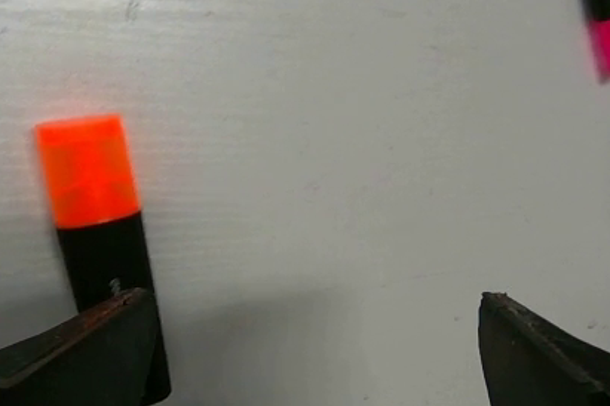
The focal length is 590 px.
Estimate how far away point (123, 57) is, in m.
0.192
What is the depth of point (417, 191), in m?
0.262
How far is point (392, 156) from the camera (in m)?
0.251
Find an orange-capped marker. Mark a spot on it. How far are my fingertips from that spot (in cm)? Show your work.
Where the fingertips would meet: at (313, 305), depth ≈ 14.9 cm
Orange-capped marker: at (83, 151), depth ≈ 18.0 cm
Ahead = object depth - fingertip depth = 18.0 - 14.9 = 3.1 cm
Right of the fingertips ≈ -7.2 cm
Down from the fingertips ≈ -4.4 cm
Straight-line distance = √(ahead² + right² + down²) = √(3.1² + (-7.2)² + (-4.4)²) = 9.0 cm
